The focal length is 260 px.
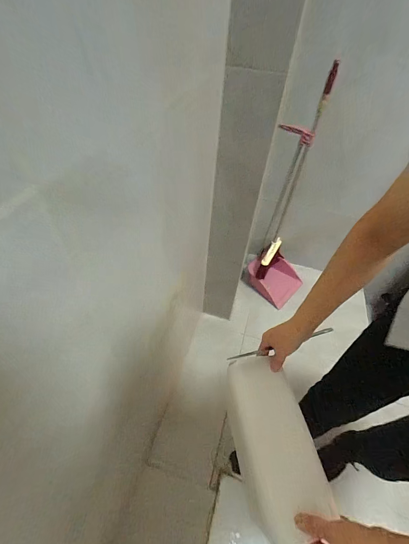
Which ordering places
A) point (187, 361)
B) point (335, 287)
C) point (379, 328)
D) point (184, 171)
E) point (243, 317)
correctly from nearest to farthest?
point (335, 287)
point (379, 328)
point (184, 171)
point (187, 361)
point (243, 317)

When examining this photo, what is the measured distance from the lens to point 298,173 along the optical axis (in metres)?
1.070

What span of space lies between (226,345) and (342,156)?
95.4 centimetres

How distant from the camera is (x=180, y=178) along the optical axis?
0.769m

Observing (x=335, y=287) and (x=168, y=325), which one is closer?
(x=335, y=287)

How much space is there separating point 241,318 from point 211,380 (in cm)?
33.2

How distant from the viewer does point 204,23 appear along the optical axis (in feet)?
0.843

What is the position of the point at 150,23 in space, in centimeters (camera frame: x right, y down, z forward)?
(-5.2, -23.8, 24.7)

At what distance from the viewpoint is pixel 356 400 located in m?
0.610

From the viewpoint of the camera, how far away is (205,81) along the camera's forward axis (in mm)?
444

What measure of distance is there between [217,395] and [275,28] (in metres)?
1.159

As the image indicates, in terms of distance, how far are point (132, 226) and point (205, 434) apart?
839 mm

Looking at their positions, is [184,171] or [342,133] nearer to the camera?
[184,171]

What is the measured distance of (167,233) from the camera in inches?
38.88

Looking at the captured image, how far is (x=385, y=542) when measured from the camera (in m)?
0.313

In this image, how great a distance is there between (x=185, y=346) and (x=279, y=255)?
73.1 cm

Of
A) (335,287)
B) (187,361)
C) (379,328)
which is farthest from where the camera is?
(187,361)

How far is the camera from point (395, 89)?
34.02 inches

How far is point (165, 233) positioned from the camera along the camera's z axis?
98.9cm

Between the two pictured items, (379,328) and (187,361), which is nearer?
(379,328)

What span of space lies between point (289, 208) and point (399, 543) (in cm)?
111.7

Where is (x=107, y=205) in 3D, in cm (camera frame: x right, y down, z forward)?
(-29.3, -20.0, 78.5)

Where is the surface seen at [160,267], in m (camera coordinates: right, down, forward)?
(-0.185, -0.020, 1.082)
